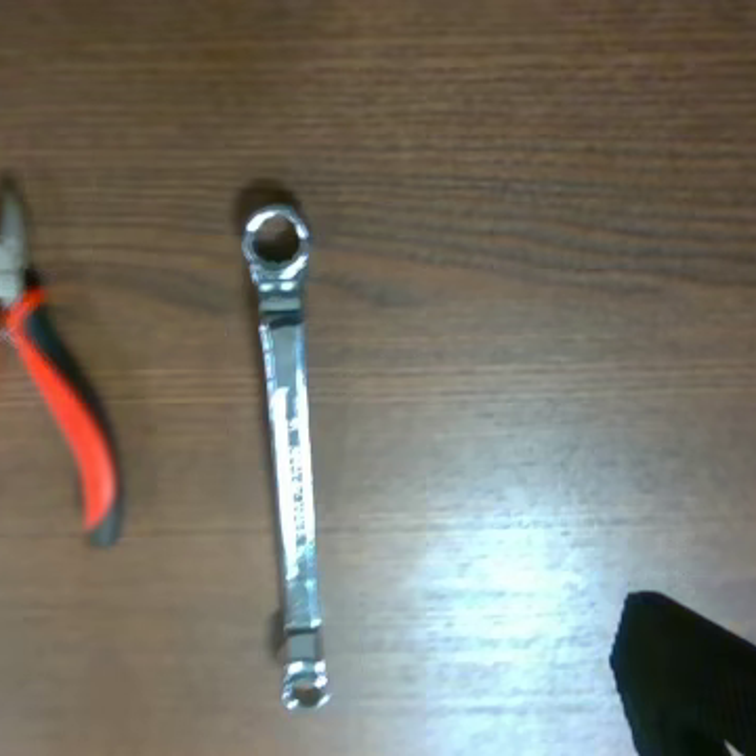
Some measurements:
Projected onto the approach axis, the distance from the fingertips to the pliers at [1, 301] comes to 11.3 centimetres.
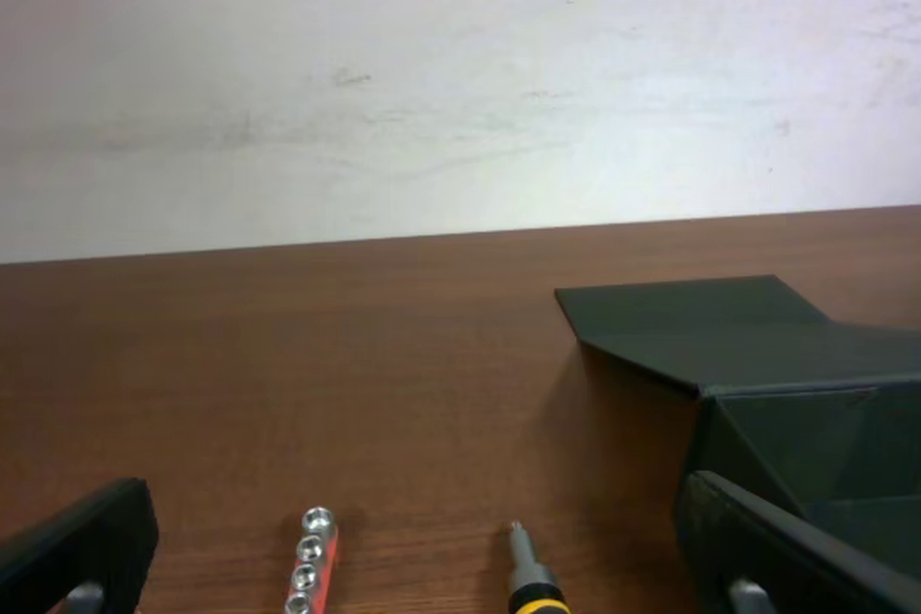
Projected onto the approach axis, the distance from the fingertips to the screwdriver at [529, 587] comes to 9.0 centimetres.
